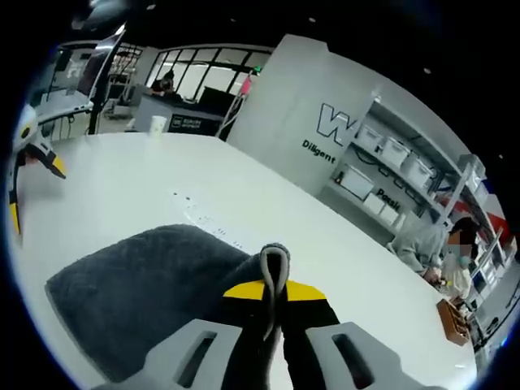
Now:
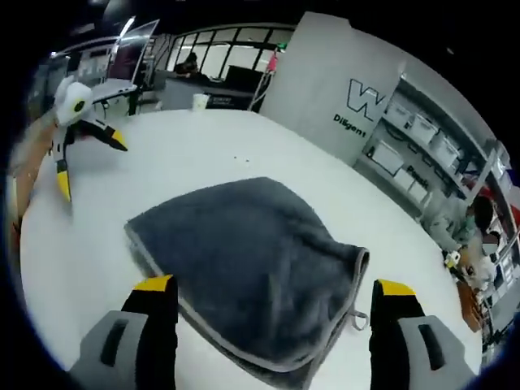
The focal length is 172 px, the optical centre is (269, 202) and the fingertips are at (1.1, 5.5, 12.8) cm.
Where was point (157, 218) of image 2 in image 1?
[75, 278]
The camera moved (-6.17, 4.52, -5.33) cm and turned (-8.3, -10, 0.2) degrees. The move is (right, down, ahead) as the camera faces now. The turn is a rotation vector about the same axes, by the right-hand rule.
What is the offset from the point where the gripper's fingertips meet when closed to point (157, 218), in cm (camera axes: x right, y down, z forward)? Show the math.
Same point in image 1: (75, 278)
Lens distortion: too large to triangulate
Estimated depth ≈ 16.5 cm
Right of the camera ≈ -12.7 cm
Down from the camera ≈ 1.9 cm
Offset = (right, down, depth) - fingertips = (-12.7, 1.9, 16.5) - (1.1, 5.5, 12.8) = (-13.8, -3.6, 3.7) cm
Between the fingers? no
